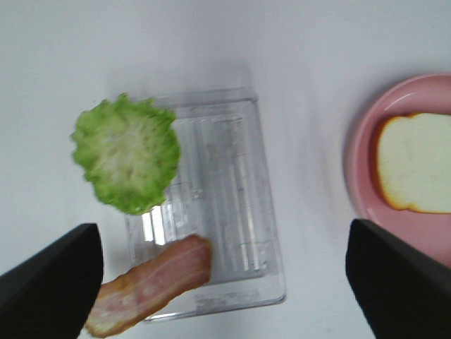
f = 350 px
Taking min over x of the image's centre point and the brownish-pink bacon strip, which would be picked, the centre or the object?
the object
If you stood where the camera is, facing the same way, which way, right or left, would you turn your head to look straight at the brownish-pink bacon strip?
left
